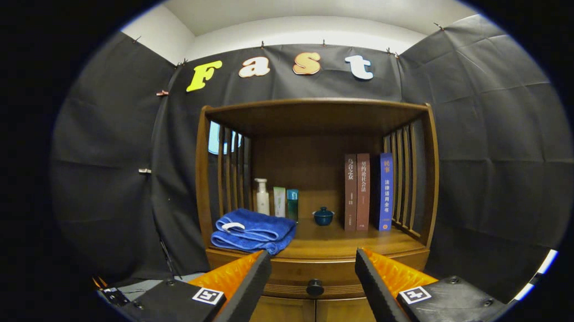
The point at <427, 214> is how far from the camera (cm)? I'd say 30.5 cm.
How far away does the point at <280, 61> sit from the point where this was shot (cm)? The camera is 113.0 cm from the point at <280, 61>.
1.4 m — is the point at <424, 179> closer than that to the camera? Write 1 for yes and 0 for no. 1
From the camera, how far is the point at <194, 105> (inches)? The camera is 44.4 in from the point at <194, 105>.
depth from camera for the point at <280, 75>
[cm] The point at <280, 75> sits about 111.1 cm away.
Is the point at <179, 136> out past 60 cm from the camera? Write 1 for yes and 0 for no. 1
